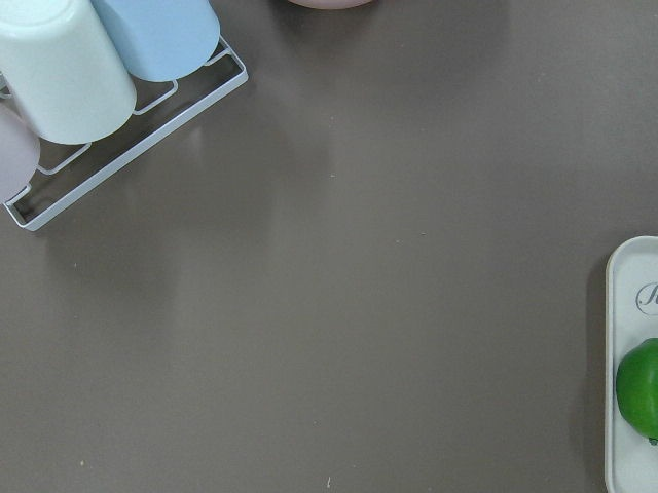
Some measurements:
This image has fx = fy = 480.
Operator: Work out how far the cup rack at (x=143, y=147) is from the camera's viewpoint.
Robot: 40.5 cm.
